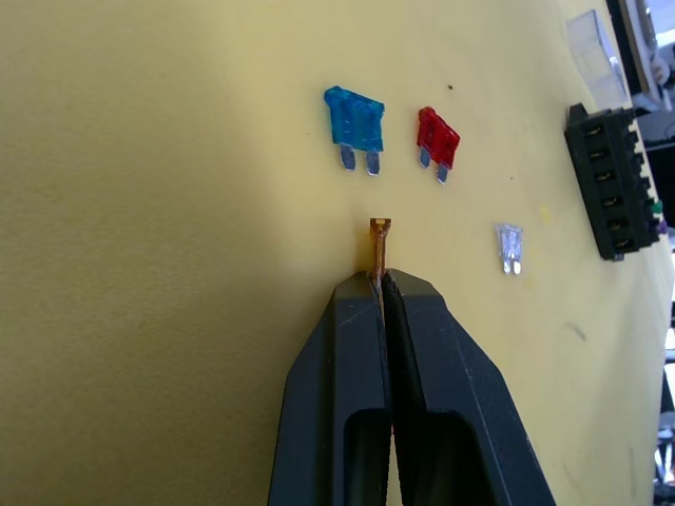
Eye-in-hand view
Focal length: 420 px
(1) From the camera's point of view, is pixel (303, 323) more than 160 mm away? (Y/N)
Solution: N.
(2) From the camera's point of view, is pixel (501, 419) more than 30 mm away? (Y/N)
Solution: Y.
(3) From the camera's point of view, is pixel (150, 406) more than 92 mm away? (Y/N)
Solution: N.
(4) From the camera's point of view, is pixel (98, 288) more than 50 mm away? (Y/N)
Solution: Y.
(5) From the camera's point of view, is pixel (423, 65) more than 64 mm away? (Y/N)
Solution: Y.
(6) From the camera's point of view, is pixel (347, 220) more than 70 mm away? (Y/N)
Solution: Y.
